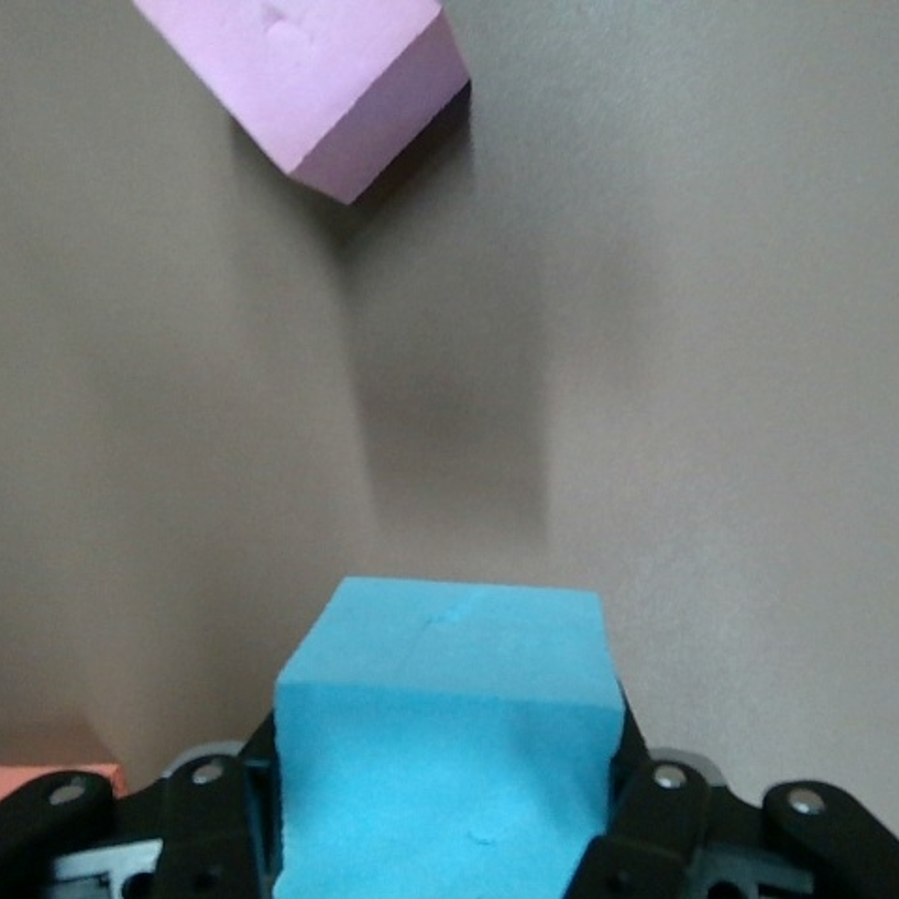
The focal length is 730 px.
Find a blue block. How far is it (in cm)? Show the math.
Position in the image: (450, 712)
Edges: (277, 738), (616, 741)
Size in the image = sqrt((616 - 277)^2 + (741 - 738)^2) = 339 px
Real size ≈ 5.9 cm
Depth = focal length * real size / size in the image = 730 * 5.9 / 339 = 12.7 cm
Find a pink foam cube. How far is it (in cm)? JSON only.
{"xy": [334, 83], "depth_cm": 19.2}
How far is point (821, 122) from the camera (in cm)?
23.6
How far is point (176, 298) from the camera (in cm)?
26.8
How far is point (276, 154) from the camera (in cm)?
19.8
